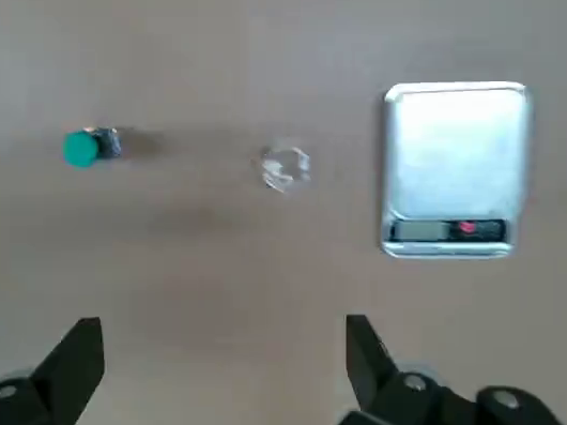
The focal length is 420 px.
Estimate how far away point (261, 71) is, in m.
0.483
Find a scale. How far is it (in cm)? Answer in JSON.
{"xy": [455, 168], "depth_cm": 45.9}
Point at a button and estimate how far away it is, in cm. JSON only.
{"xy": [86, 149], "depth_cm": 43.6}
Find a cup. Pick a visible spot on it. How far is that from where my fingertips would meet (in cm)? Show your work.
Where the fingertips would meet: pixel (227, 318), depth ≈ 15.6 cm
Cup: pixel (284, 168), depth ≈ 50.2 cm
Ahead = object depth - fingertip depth = 50.2 - 15.6 = 34.6 cm
Right of the fingertips ≈ 4.9 cm
Down from the fingertips ≈ -6.0 cm
Distance = √(ahead² + right² + down²) = √(34.6² + 4.9² + (-6.0)²) = 35.5 cm
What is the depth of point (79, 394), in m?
0.124
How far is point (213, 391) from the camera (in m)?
0.566
